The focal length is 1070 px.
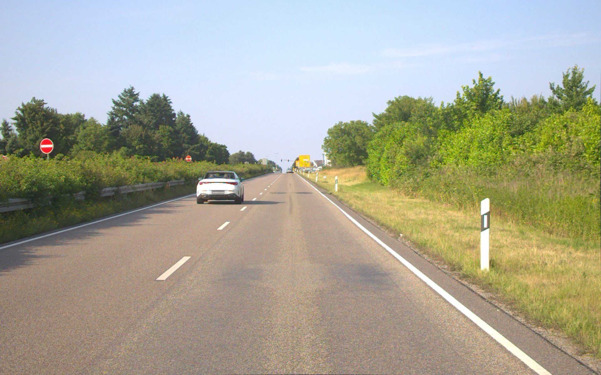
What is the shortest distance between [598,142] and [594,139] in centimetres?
61

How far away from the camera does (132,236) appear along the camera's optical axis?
23477 mm

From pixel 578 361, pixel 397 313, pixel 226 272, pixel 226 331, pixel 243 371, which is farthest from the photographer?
pixel 226 272

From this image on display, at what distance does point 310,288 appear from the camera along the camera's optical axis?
1364 cm

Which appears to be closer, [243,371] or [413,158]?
[243,371]

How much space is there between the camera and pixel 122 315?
11046 mm

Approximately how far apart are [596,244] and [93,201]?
55.0ft

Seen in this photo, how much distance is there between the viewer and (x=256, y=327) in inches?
411

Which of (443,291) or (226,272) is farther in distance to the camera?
(226,272)

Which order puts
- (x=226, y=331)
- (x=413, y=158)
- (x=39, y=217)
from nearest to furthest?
1. (x=226, y=331)
2. (x=39, y=217)
3. (x=413, y=158)

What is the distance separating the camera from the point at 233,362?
8491mm

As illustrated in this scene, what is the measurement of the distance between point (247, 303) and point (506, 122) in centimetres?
4236

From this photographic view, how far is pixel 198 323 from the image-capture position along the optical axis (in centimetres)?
1055

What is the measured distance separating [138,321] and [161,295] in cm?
215

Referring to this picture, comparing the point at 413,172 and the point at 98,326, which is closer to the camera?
the point at 98,326

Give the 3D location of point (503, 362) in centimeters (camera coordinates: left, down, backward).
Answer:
(-164, 142, -856)

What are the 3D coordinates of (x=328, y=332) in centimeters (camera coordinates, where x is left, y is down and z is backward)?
(-28, 139, -1004)

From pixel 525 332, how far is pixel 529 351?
117 cm

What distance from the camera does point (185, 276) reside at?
49.4 feet

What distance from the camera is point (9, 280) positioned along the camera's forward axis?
47.1ft

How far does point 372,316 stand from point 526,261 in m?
6.78

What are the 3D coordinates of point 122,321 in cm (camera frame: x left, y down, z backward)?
(175, 136, -1064)

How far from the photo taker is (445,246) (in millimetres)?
20419
